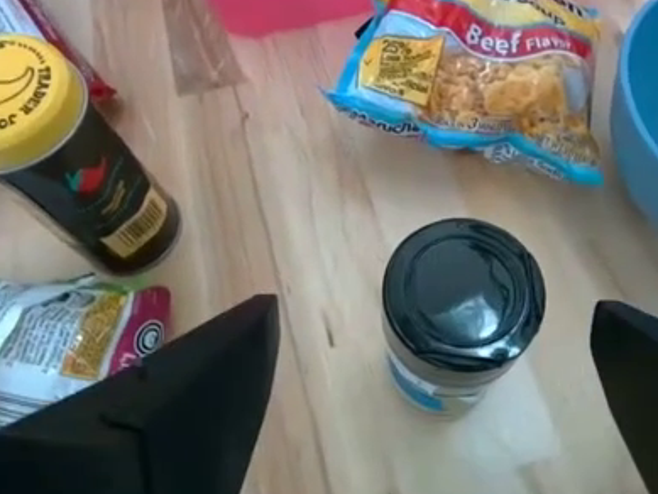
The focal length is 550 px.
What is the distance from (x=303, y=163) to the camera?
0.294 metres

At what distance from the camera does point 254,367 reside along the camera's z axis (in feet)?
0.309

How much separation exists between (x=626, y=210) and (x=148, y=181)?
0.751ft

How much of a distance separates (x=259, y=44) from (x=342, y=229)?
134 millimetres

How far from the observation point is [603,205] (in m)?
0.265

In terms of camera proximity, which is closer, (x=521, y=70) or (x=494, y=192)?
(x=521, y=70)

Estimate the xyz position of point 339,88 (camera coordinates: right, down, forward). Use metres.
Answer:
(0.005, -0.076, 0.265)

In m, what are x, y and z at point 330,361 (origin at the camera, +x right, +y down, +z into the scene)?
(0.002, 0.051, 0.250)

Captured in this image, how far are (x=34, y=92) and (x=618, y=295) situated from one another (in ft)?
0.815

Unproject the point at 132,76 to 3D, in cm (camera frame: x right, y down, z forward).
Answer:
(-11.3, -9.9, 33.0)

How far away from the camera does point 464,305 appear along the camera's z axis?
147 mm

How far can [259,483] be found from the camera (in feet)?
0.762

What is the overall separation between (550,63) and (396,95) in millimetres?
73

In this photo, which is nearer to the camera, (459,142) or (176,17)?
(459,142)

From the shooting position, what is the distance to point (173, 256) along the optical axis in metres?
0.280

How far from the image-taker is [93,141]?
208 millimetres

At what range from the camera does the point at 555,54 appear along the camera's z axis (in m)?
0.243

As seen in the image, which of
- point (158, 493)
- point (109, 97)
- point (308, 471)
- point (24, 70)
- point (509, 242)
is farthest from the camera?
point (109, 97)

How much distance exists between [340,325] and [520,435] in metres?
0.091

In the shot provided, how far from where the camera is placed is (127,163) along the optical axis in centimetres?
23.2

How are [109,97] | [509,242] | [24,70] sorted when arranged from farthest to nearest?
[109,97]
[24,70]
[509,242]

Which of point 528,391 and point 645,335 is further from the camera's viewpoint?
point 528,391

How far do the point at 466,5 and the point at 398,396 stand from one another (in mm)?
183
